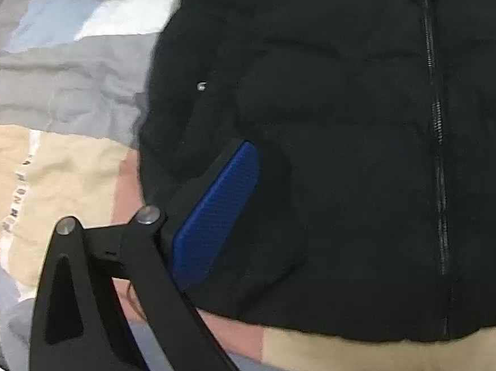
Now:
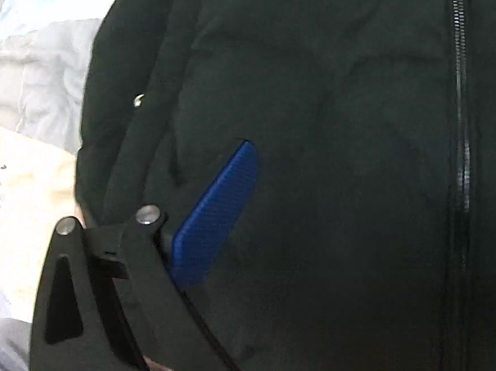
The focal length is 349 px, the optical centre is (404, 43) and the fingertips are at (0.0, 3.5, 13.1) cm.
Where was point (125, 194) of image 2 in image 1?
[192, 153]
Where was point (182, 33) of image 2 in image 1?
[237, 39]
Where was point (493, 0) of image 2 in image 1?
[451, 18]
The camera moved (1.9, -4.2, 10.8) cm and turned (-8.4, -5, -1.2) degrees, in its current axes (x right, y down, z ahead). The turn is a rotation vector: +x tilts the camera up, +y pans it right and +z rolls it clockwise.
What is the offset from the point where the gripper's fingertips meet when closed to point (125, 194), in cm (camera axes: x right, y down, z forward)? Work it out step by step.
In image 1: (192, 153)
Lens distortion: too large to triangulate
Depth ~ 14.1 cm
Right of the camera ~ -16.4 cm
Down from the camera ~ 8.9 cm
From the fingertips = (right, down, depth) - fingertips = (-16.4, 8.9, 14.1) - (0.0, 3.5, 13.1) = (-16.4, 5.4, 1.0) cm
Between the fingers? no
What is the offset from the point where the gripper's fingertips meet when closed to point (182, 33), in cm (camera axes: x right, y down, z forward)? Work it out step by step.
In image 1: (237, 39)
Lens distortion: too large to triangulate
Depth ~ 19.5 cm
Right of the camera ~ -14.6 cm
Down from the camera ~ -0.6 cm
From the fingertips = (right, down, depth) - fingertips = (-14.6, -0.6, 19.5) - (0.0, 3.5, 13.1) = (-14.6, -4.1, 6.4) cm
Between the fingers? no
